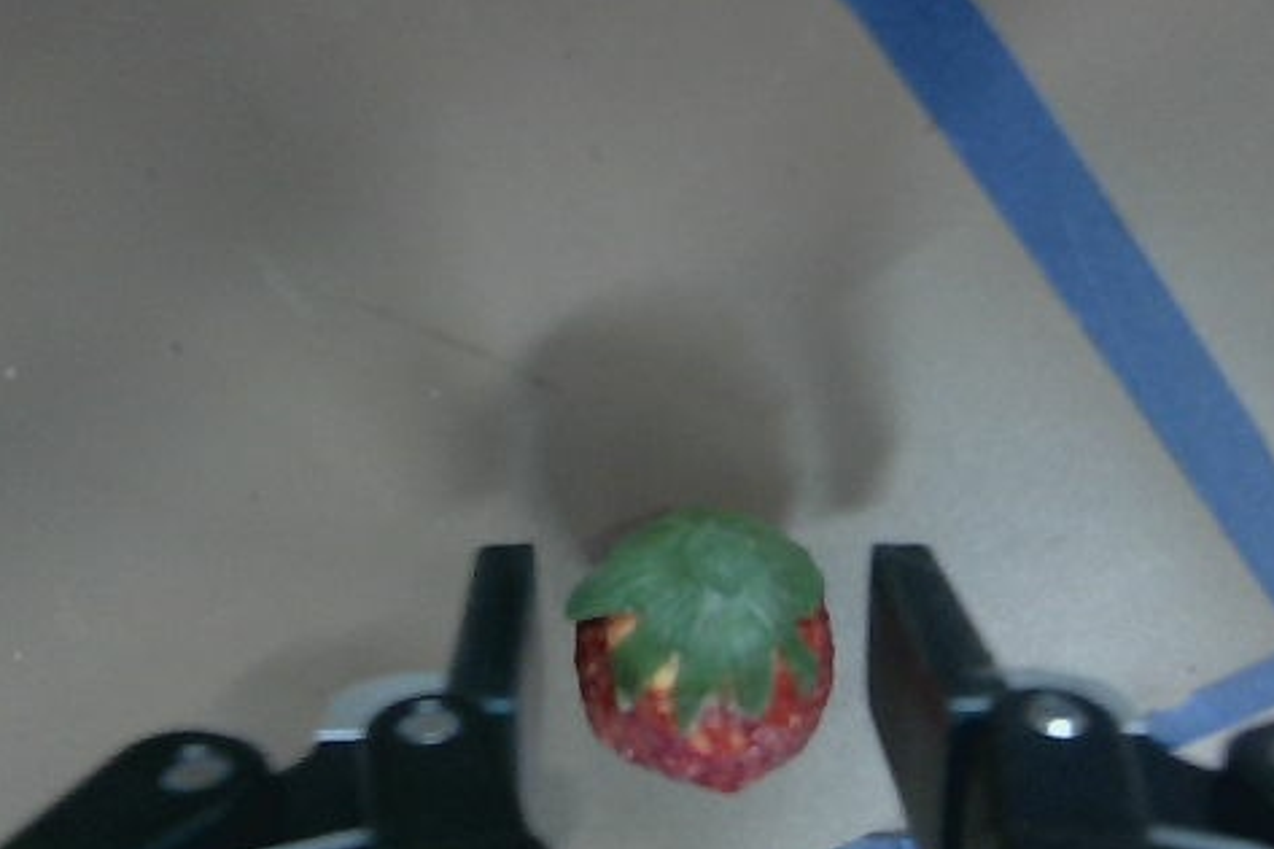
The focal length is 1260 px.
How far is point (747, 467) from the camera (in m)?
0.153
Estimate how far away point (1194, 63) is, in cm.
12.5
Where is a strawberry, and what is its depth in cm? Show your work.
Location: (704, 634)
Opposite edges: (683, 512), (723, 792)
Size in pixels = √((723 - 683)² + (792 - 512)²) = 283 px
Actual size ≈ 3.2 cm
Depth = focal length · actual size / size in pixels = 1260 · 3.2 / 283 = 14.2 cm
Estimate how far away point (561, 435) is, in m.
0.151
